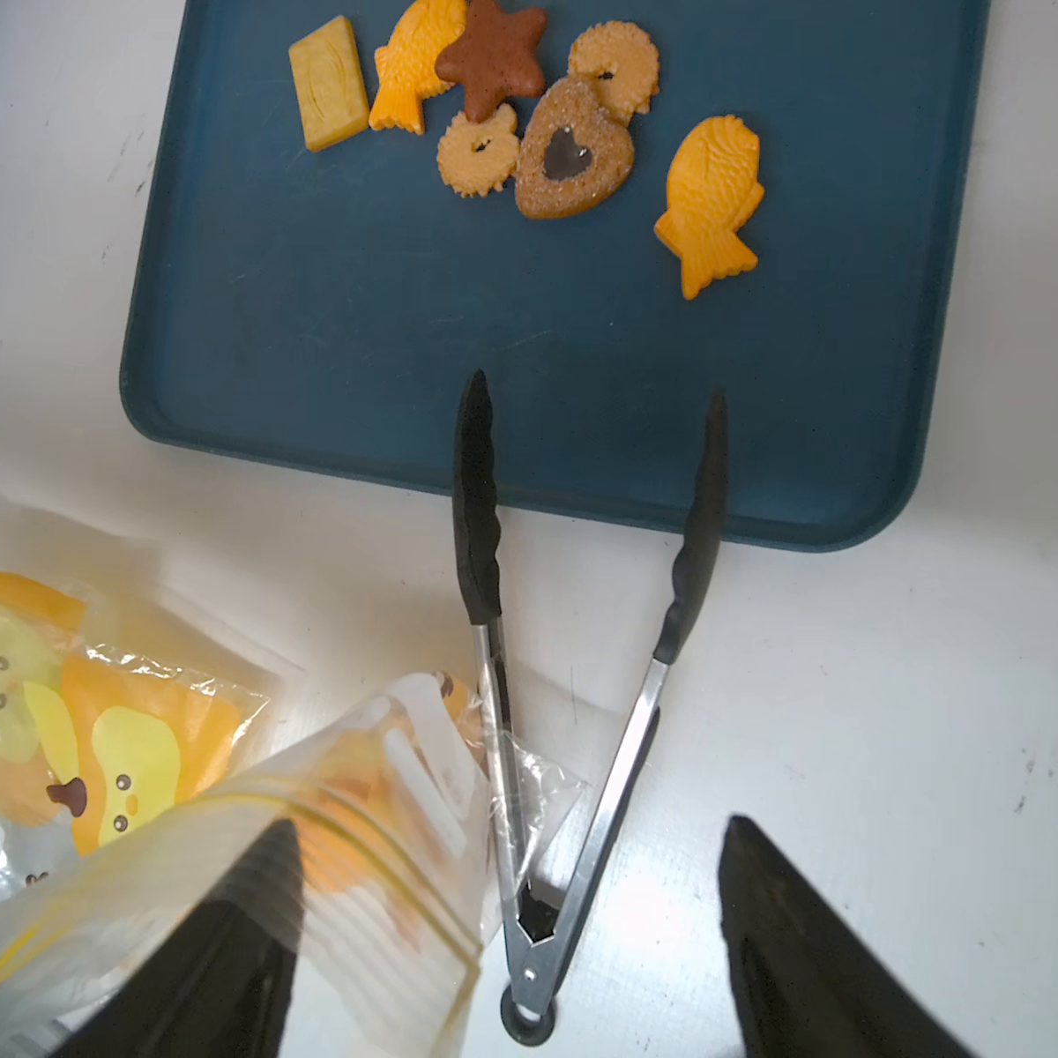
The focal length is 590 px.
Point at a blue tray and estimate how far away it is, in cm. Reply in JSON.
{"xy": [374, 321], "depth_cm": 28.6}
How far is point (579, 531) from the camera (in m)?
0.255
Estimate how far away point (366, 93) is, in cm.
29.6
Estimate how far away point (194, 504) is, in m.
0.314
